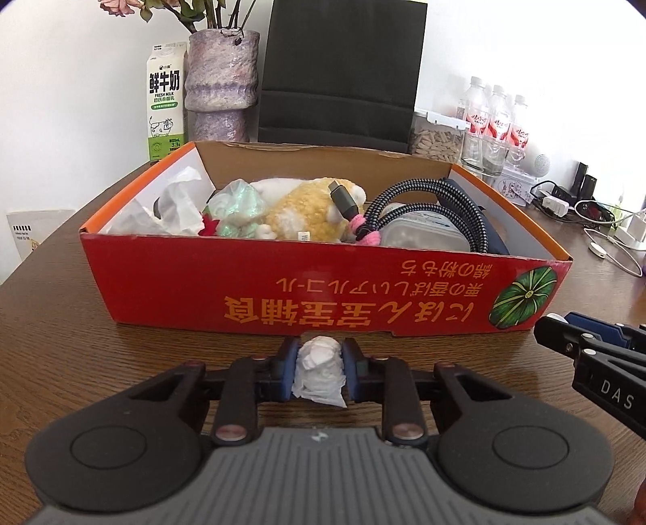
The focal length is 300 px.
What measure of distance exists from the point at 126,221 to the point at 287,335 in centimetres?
11.5

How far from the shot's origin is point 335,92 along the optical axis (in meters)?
0.435

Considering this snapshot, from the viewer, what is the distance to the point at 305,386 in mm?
127

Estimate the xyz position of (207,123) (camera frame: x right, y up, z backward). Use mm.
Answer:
(-199, 257, -459)

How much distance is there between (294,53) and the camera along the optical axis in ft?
1.308

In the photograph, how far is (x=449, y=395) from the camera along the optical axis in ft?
0.250

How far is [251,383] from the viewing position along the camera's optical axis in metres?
0.081

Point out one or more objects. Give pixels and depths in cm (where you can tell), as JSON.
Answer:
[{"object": "red cardboard box", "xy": [307, 291], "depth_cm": 16.1}, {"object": "yellow-white plush toy", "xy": [311, 214], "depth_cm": 20.4}, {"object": "braided cable", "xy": [424, 202]}, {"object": "clear plastic container", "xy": [424, 236]}, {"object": "crumpled white tissue wad", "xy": [320, 374], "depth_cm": 12.5}]

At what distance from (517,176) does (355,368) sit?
57.3 centimetres

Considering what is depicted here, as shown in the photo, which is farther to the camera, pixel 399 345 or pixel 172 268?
pixel 399 345

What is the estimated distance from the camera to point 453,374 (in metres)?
0.086

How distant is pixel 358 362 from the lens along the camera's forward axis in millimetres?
105

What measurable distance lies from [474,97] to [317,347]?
61.3 cm

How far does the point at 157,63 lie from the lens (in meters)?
0.390

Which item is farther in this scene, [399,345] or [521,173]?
[521,173]

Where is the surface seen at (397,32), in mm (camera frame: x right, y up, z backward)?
(126, 386, -366)

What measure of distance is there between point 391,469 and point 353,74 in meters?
0.517

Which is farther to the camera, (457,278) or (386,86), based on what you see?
(386,86)
